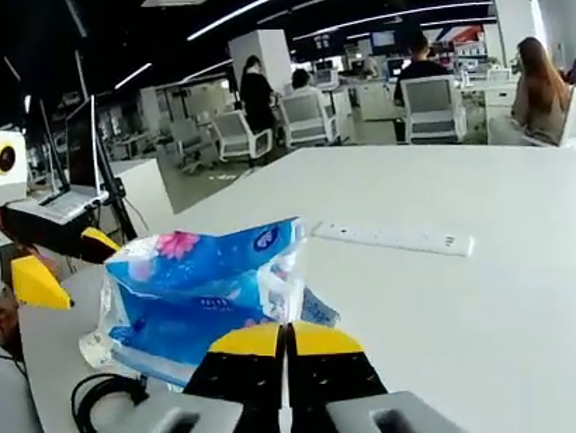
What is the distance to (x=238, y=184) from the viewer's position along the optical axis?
97.7 centimetres

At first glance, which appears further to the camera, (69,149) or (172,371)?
(69,149)

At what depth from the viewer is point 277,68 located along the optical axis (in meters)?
5.296

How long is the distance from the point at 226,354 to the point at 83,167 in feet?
2.615

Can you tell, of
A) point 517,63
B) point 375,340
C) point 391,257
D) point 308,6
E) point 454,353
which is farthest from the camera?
point 308,6

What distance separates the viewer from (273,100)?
3542 mm

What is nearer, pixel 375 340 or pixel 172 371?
pixel 172 371

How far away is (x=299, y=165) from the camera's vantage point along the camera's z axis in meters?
1.038

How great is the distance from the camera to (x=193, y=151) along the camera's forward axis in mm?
4732

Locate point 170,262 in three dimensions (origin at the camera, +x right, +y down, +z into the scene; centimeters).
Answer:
(-7.0, 2.9, 16.8)

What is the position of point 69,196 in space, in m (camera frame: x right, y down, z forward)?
(-0.684, -0.047, 0.745)

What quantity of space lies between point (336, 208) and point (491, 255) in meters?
0.355

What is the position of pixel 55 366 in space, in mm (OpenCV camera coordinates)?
(-362, 252, 316)

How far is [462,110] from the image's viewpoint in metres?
2.167

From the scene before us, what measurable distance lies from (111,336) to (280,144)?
344.4 centimetres

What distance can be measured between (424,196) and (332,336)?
1.936 feet

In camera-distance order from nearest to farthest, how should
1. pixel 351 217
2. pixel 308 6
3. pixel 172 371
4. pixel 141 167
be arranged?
pixel 172 371, pixel 351 217, pixel 141 167, pixel 308 6

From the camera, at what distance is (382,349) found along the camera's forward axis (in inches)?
11.74

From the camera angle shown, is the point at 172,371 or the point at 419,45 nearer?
the point at 172,371

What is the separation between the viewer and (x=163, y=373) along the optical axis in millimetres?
145

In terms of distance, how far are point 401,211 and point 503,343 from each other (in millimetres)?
366

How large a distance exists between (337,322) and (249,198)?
53.9 centimetres

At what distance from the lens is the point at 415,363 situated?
26.8cm
